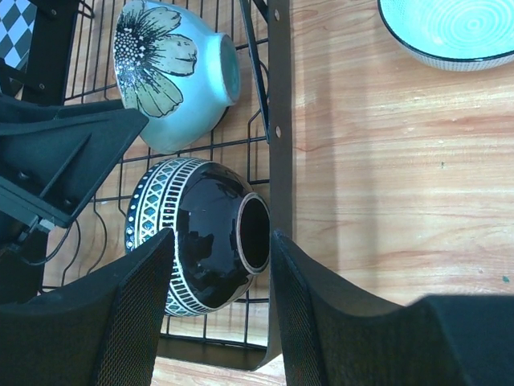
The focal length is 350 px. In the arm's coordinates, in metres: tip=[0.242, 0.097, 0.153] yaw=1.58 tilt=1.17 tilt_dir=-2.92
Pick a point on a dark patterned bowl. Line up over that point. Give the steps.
Dark patterned bowl: at (211, 233)
Going straight down, the gripper lands at: (309, 257)
Gap right in the image ≈ -0.029 m
Gap up in the image ≈ 0.007 m
Image right, in the arm's axes = (cos(yaw), sin(yaw)) = (cos(1.58), sin(1.58)) = (-0.009, 1.000)
Image up, in the arm's axes = (-sin(yaw), cos(yaw)) = (-1.000, -0.009)
Move = gap right × image right + gap up × image up = -0.029 × (-0.009, 1.000) + 0.007 × (-1.000, -0.009) = (-0.007, -0.029) m
Target = tip + move = (0.242, 0.097) + (-0.007, -0.029) = (0.235, 0.068) m
Length of the move = √((-0.007)² + (-0.029)²) = 0.030 m
Already lined up (within 0.02 m)? 0.030 ≥ 0.02, so no
